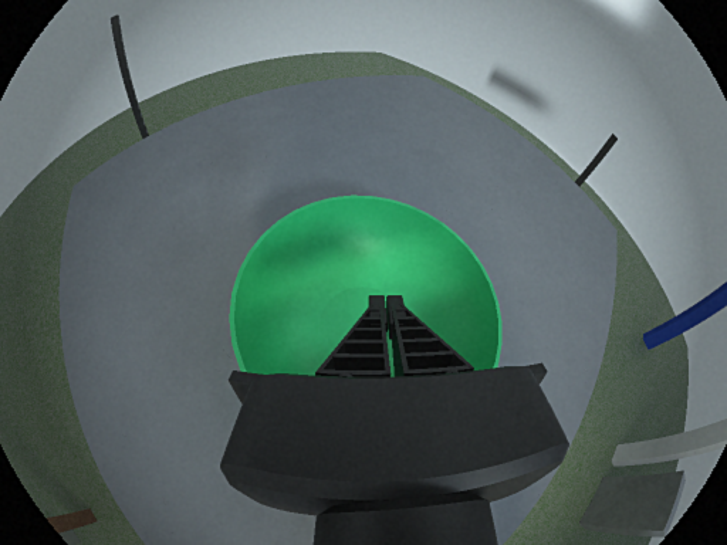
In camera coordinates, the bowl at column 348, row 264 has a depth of 21cm.
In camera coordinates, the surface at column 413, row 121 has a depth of 40cm.
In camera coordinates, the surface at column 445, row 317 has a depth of 19cm.
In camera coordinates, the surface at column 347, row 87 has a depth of 46cm.
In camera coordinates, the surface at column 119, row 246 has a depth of 19cm.
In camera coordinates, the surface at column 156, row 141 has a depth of 29cm.
